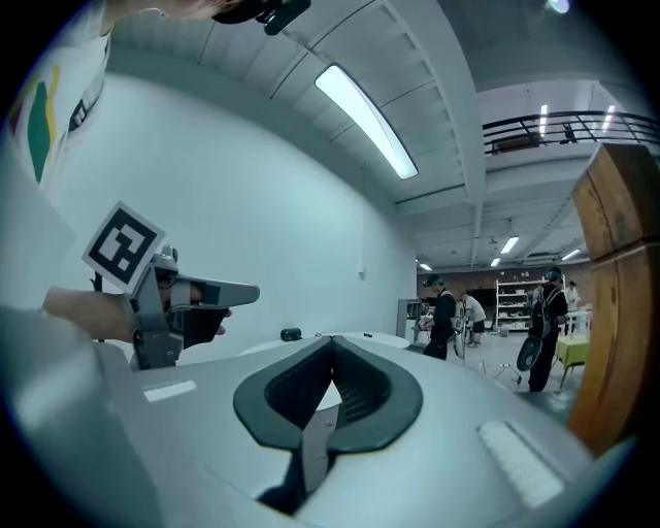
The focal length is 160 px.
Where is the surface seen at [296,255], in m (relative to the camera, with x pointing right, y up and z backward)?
(-0.235, 0.043, -1.018)

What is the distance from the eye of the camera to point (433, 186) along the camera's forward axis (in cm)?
183.4

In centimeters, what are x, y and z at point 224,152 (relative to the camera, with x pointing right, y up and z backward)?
(-63.0, 64.3, -69.2)

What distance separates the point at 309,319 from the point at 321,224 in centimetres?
71.7

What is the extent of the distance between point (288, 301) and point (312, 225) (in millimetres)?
574

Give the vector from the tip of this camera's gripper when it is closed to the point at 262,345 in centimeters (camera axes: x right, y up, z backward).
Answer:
(-36.1, -39.5, -62.1)

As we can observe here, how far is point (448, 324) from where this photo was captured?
1.454 metres

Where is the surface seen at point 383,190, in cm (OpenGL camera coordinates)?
(75.5, 105.5, -212.1)

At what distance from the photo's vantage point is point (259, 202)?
2.806ft

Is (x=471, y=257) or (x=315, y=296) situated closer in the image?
(x=315, y=296)

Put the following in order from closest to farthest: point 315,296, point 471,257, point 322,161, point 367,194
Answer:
1. point 315,296
2. point 322,161
3. point 367,194
4. point 471,257

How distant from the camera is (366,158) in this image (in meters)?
1.588

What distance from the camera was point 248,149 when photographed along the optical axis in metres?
0.795

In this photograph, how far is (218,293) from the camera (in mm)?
122

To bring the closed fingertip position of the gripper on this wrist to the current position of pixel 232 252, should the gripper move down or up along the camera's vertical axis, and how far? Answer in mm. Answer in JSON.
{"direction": "up", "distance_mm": 103}

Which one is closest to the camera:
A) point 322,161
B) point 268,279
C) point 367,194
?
point 268,279

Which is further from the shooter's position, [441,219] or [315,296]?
[441,219]

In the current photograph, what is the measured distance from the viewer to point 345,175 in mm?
1494

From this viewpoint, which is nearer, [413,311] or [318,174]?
[318,174]

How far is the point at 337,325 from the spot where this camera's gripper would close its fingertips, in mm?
1229

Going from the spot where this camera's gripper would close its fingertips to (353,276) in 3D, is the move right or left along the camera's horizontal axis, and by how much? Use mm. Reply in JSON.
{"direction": "right", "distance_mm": 205}

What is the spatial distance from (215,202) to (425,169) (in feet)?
7.040

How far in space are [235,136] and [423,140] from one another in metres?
1.665

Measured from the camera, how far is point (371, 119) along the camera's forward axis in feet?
2.676

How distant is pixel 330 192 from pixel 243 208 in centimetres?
77.6

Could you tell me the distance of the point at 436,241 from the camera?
3.784 metres

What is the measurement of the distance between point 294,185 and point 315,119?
31.39 inches
